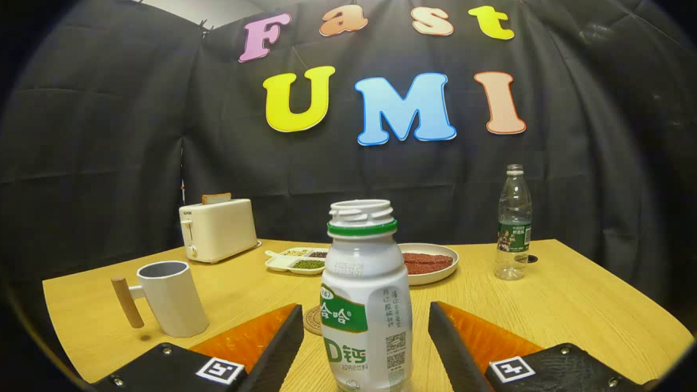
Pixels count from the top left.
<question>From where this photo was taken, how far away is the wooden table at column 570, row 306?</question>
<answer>0.23 m from the camera.</answer>
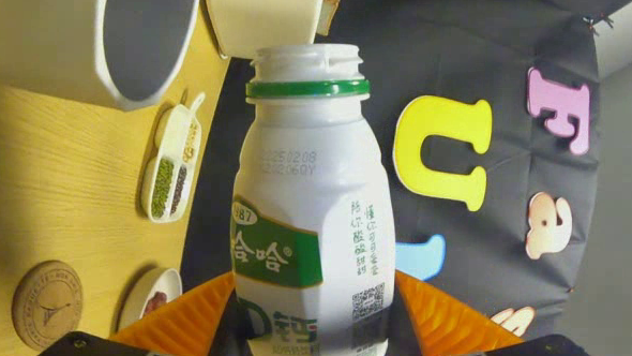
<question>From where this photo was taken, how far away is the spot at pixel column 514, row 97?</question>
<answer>0.96 m from the camera.</answer>
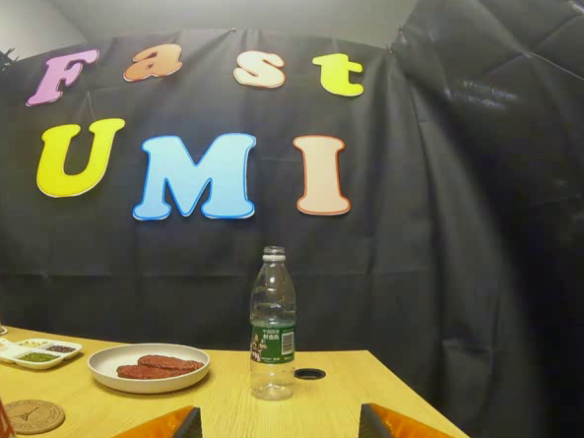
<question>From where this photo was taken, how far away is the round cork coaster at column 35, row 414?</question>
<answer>0.21 m from the camera.</answer>
